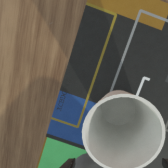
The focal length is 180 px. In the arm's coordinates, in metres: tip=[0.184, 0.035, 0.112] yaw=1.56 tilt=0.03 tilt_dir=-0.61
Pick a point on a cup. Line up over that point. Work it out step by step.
Cup: at (123, 132)
Spot straight below the gripper: (113, 112)
Error right in the picture ≈ 0.013 m
Error up in the picture ≈ -0.022 m
Picture right, in the arm's axes = (cos(yaw), sin(yaw)) = (cos(1.56), sin(1.56)) = (0.011, 1.000)
Picture up, in the arm's axes = (-sin(yaw), cos(yaw)) = (-1.000, 0.011)
Move = error right × picture right + error up × picture up = 0.013 × (0.011, 1.000) + (-0.022) × (-1.000, 0.011) = (0.022, 0.013) m
Target = tip + move = (0.184, 0.035) + (0.022, 0.013) = (0.206, 0.048) m
Distance to move = √(0.022² + 0.013²) = 0.026 m
Lined up before the move (within 0.02 m)? 0.026 ≥ 0.02, so no
